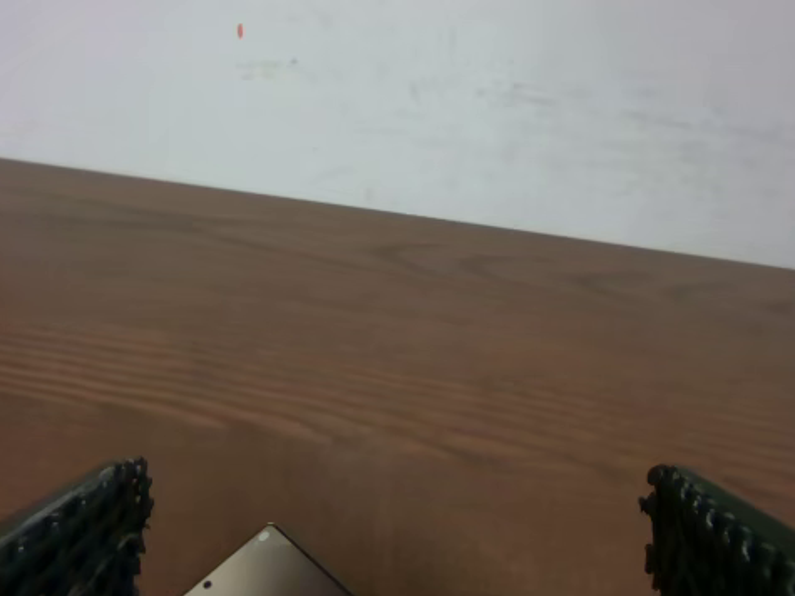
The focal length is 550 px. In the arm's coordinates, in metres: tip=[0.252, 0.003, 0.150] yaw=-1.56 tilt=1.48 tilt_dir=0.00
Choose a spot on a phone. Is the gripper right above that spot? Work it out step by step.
Phone: at (270, 575)
Spot straight below the gripper: below the image
Offset right in the image ≈ -0.043 m
Offset up in the image ≈ 0.081 m
Image right, in the arm's axes = (cos(yaw), sin(yaw)) = (cos(-1.56), sin(-1.56)) = (0.011, -1.000)
Image up, in the arm's axes = (-sin(yaw), cos(yaw)) = (1.000, 0.011)
Move = offset right × image right + offset up × image up = -0.043 × (0.011, -1.000) + 0.081 × (1.000, 0.011) = (0.081, 0.044) m
Goal = tip + move = (0.252, 0.003) + (0.081, 0.044) = (0.333, 0.047) m
Distance to move = √(0.081² + 0.044²) = 0.092 m
Lined up (within 0.02 m)? 0.092 ≥ 0.02, so no
